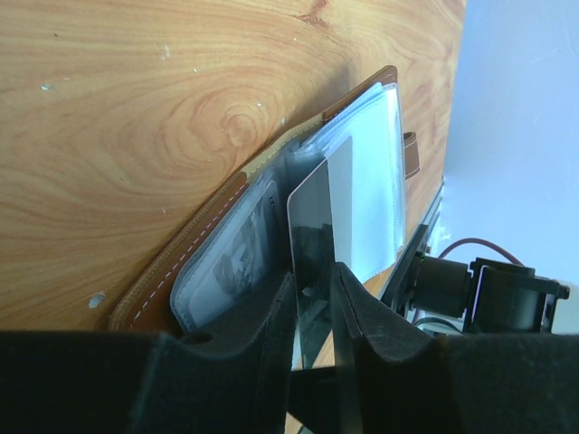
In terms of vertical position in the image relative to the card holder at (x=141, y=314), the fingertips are further up.
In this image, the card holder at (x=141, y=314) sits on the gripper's left.
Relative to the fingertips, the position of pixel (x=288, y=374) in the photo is lower.
